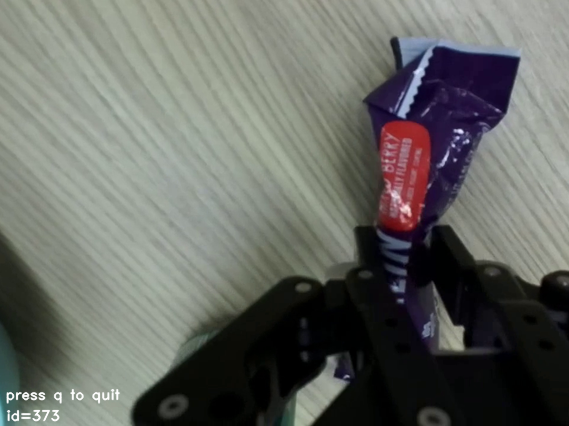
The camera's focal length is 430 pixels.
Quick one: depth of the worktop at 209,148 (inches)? 7.1 inches
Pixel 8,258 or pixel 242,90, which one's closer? Pixel 242,90
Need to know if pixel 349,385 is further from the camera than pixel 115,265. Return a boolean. False
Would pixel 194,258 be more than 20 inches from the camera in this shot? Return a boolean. False
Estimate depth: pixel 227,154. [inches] 7.1 inches
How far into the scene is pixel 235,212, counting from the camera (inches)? 7.4 inches
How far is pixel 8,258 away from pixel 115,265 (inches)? 1.9 inches
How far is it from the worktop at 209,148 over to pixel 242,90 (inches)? 1.1 inches
